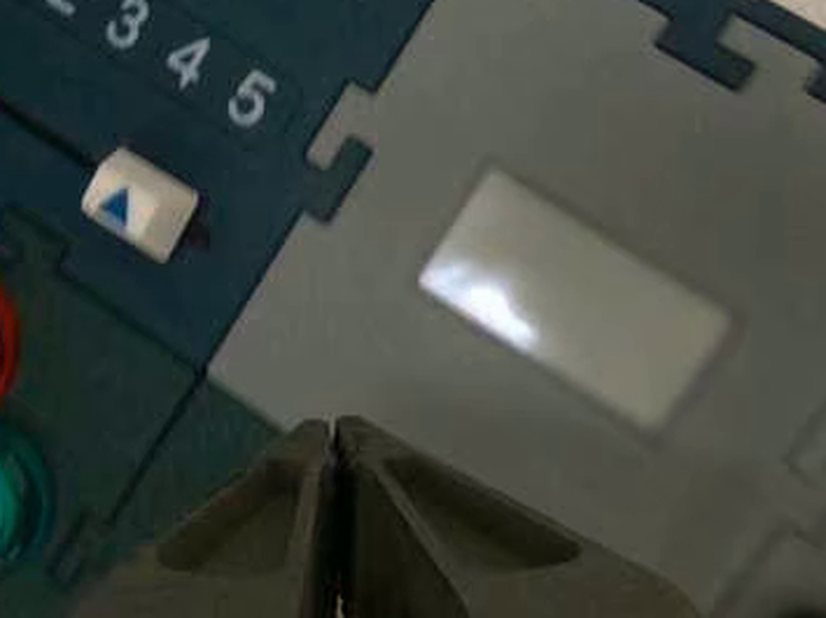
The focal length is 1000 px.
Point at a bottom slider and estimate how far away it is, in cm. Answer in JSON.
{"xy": [138, 204], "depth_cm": 17.9}
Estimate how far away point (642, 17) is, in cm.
16.9
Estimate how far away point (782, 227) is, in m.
0.164
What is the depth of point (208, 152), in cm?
19.0
